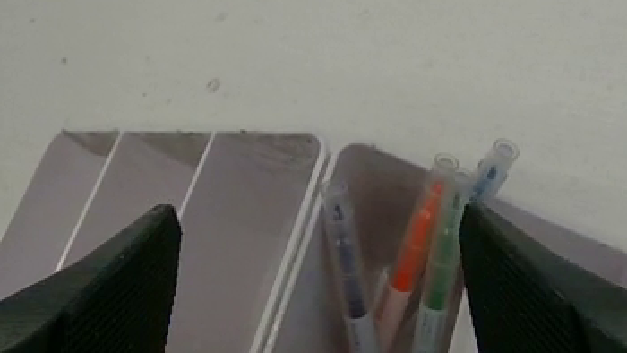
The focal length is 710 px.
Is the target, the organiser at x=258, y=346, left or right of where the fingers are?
My answer: left.
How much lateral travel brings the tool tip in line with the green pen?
From here, 39mm to the right.
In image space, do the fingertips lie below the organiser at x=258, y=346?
No.
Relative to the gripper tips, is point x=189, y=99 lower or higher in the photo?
Point x=189, y=99 is higher in the photo.
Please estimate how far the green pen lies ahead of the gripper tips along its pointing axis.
26mm along the approach axis.
